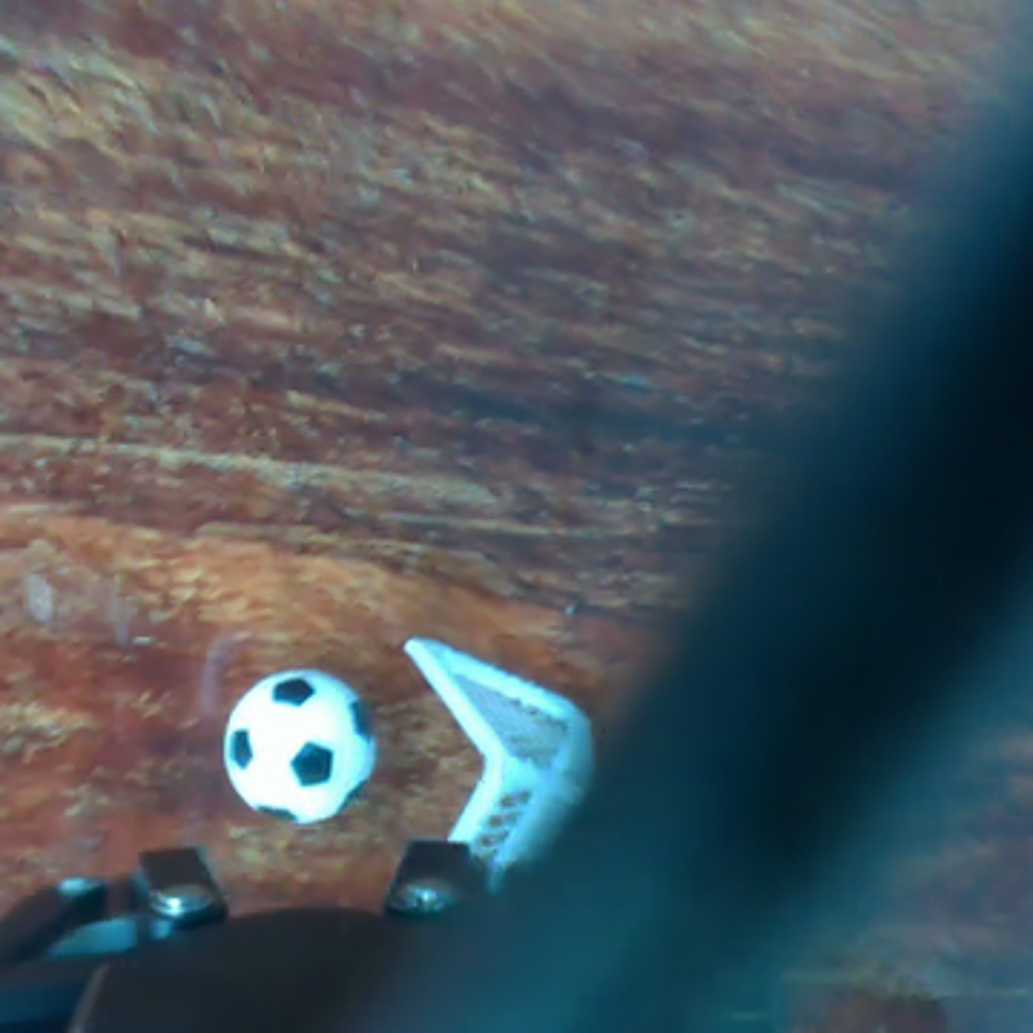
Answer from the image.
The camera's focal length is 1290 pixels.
For the soccer ball, the width is 3.5 centimeters.
Along the camera's viewing axis, the soccer ball is 29.6 centimeters out.
